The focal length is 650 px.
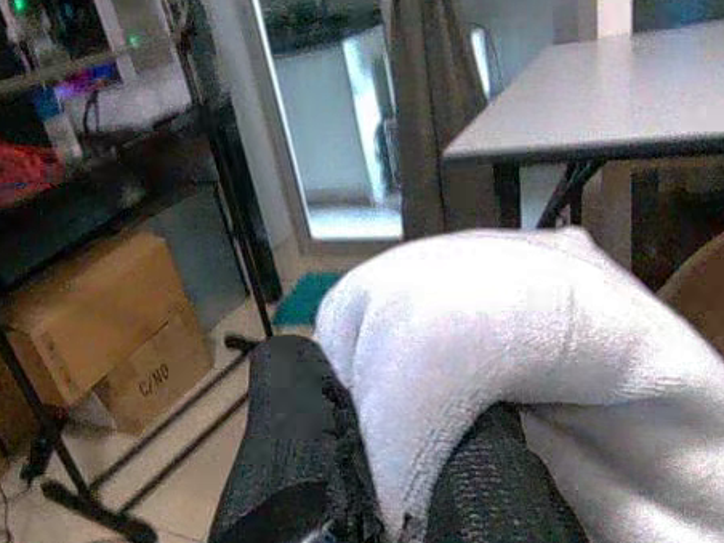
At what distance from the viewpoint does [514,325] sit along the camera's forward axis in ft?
0.235

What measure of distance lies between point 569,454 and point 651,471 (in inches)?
0.49

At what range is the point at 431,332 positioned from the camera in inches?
2.77

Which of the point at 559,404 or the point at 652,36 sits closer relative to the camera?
the point at 559,404

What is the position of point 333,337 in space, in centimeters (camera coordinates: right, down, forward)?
(-0.4, 0.9, 8.5)

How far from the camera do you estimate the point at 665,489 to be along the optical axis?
0.092 m

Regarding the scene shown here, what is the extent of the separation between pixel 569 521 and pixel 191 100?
1.684m

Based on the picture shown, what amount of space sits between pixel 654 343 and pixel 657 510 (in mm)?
26

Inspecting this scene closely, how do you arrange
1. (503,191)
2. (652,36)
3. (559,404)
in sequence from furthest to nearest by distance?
(652,36), (503,191), (559,404)

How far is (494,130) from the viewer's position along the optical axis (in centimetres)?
88.7

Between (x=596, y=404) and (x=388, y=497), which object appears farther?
(x=596, y=404)

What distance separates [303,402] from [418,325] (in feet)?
0.050

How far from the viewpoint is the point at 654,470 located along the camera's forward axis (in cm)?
9.1

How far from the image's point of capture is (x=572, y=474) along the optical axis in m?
0.091

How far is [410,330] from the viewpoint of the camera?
72mm

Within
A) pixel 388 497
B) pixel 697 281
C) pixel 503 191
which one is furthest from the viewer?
pixel 503 191

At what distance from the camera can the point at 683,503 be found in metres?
0.092

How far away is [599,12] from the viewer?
4.089 feet

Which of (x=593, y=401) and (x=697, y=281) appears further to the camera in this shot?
(x=697, y=281)

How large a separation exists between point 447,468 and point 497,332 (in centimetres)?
1.6

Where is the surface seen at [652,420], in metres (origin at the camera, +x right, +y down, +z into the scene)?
(0.039, 0.020, 0.088)

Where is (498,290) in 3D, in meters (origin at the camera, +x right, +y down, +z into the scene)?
(0.015, 0.002, 0.074)
